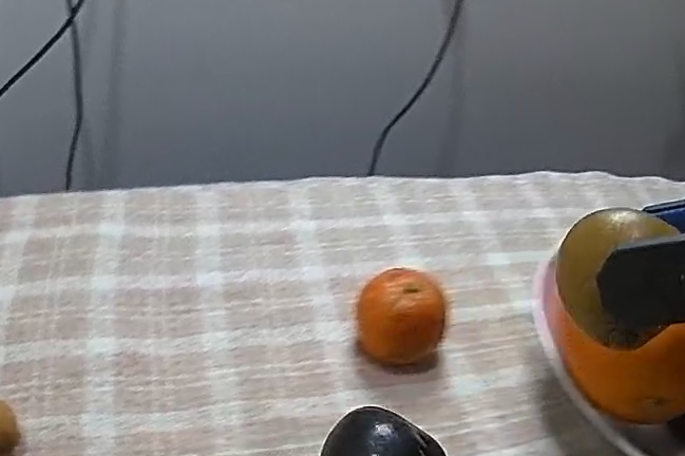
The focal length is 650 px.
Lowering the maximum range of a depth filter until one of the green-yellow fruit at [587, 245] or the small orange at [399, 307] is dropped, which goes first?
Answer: the small orange
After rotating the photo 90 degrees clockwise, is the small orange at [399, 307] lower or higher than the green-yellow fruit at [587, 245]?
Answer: higher
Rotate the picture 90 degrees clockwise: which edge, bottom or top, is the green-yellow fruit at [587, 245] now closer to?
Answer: bottom
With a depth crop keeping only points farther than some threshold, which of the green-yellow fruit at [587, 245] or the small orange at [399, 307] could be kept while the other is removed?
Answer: the small orange
